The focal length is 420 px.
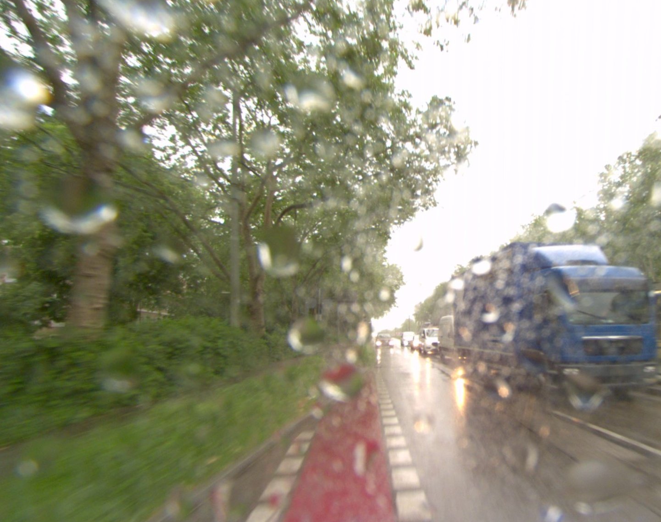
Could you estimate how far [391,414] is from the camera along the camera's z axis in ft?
26.6

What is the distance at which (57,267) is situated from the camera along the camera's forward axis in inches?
1072

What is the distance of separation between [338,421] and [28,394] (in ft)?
16.5

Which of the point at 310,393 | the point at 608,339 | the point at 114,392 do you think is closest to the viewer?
the point at 608,339

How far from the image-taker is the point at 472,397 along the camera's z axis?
9.78 meters

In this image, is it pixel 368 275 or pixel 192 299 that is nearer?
pixel 368 275

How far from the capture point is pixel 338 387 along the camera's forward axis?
42.0 feet

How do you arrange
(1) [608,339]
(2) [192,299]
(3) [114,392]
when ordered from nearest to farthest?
1. (1) [608,339]
2. (3) [114,392]
3. (2) [192,299]

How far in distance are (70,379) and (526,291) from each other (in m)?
9.36

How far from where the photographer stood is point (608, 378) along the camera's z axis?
7196 millimetres

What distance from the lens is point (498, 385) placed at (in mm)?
11592

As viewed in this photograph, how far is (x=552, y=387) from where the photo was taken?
7911 millimetres

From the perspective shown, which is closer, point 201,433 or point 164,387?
point 201,433

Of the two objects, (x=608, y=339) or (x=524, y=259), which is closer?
(x=608, y=339)

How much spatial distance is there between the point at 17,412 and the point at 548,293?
9.81 meters

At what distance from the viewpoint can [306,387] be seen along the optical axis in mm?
11492

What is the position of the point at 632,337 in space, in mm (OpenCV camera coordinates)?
(6141, 1447, 7296)

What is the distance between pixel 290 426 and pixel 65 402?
3721 mm

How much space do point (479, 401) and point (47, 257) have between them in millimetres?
25986

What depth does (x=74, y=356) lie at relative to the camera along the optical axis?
8.28 metres

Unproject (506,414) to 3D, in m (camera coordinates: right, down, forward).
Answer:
(3.47, 2.99, 7.42)

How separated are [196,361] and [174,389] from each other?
162cm

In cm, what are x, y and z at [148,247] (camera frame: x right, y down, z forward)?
(-885, -46, 2468)
